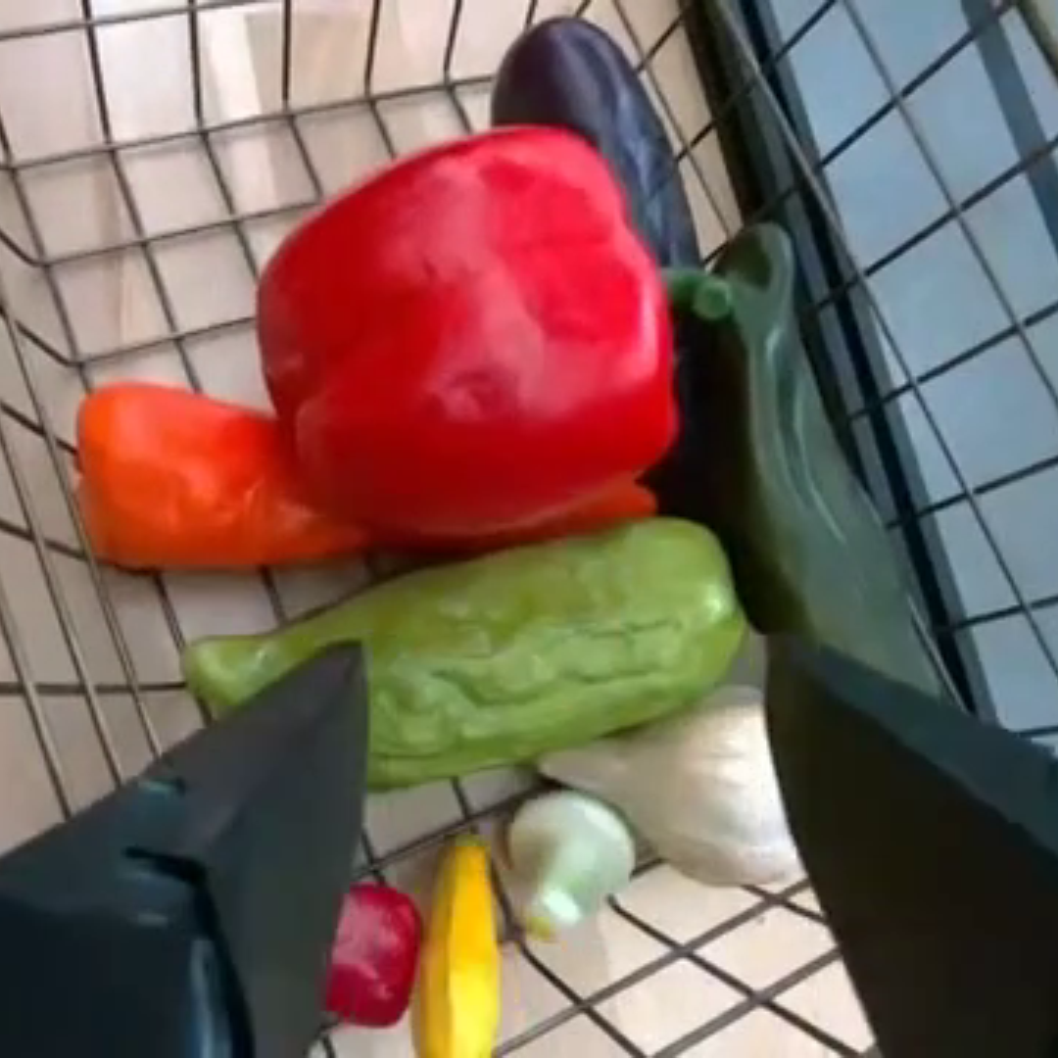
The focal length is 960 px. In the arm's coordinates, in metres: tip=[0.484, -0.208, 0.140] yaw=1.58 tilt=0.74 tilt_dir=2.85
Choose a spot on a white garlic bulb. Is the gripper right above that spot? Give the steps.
White garlic bulb: at (706, 800)
Where the gripper would land: (392, 772)
Error right in the image ≈ 0.075 m
Error up in the image ≈ -0.005 m
Image right, in the arm's axes = (cos(yaw), sin(yaw)) = (cos(1.58), sin(1.58)) = (-0.009, 1.000)
Image up, in the arm's axes = (-sin(yaw), cos(yaw)) = (-1.000, -0.009)
Move = error right · image right + error up · image up = 0.075 · (-0.009, 1.000) + (-0.005) · (-1.000, -0.009) = (0.004, 0.075) m
Target = tip + move = (0.484, -0.208) + (0.004, 0.075) = (0.488, -0.133) m
Length of the move = √(0.004² + 0.075²) = 0.075 m
Lined up (within 0.02 m)? 0.075 ≥ 0.02, so no
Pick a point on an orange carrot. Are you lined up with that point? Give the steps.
Orange carrot: at (189, 483)
Where the gripper would land: (392, 772)
Error right in the image ≈ -0.047 m
Error up in the image ≈ 0.059 m
Image right, in the arm's axes = (cos(yaw), sin(yaw)) = (cos(1.58), sin(1.58)) = (-0.009, 1.000)
Image up, in the arm's axes = (-sin(yaw), cos(yaw)) = (-1.000, -0.009)
Move = error right · image right + error up · image up = -0.047 · (-0.009, 1.000) + 0.059 · (-1.000, -0.009) = (-0.059, -0.048) m
Target = tip + move = (0.484, -0.208) + (-0.059, -0.048) = (0.425, -0.256) m
Length of the move = √((-0.059)² + (-0.048)²) = 0.076 m
Lined up (within 0.02 m)? 0.076 ≥ 0.02, so no
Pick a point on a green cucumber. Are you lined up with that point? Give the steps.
Green cucumber: at (468, 653)
Where the gripper would land: (392, 772)
Error right in the image ≈ 0.014 m
Error up in the image ≈ 0.025 m
Image right, in the arm's axes = (cos(yaw), sin(yaw)) = (cos(1.58), sin(1.58)) = (-0.009, 1.000)
Image up, in the arm's axes = (-sin(yaw), cos(yaw)) = (-1.000, -0.009)
Move = error right · image right + error up · image up = 0.014 · (-0.009, 1.000) + 0.025 · (-1.000, -0.009) = (-0.025, 0.014) m
Target = tip + move = (0.484, -0.208) + (-0.025, 0.014) = (0.459, -0.194) m
Length of the move = √((-0.025)² + 0.014²) = 0.029 m
Lined up (within 0.02 m)? 0.029 ≥ 0.02, so no
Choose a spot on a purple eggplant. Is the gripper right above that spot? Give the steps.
Purple eggplant: at (601, 119)
Where the gripper would land: (392, 772)
Error right in the image ≈ 0.040 m
Error up in the image ≈ 0.152 m
Image right, in the arm's axes = (cos(yaw), sin(yaw)) = (cos(1.58), sin(1.58)) = (-0.009, 1.000)
Image up, in the arm's axes = (-sin(yaw), cos(yaw)) = (-1.000, -0.009)
Move = error right · image right + error up · image up = 0.040 · (-0.009, 1.000) + 0.152 · (-1.000, -0.009) = (-0.152, 0.039) m
Target = tip + move = (0.484, -0.208) + (-0.152, 0.039) = (0.332, -0.169) m
Length of the move = √((-0.152)² + 0.039²) = 0.157 m
Lined up (within 0.02 m)? 0.157 ≥ 0.02, so no
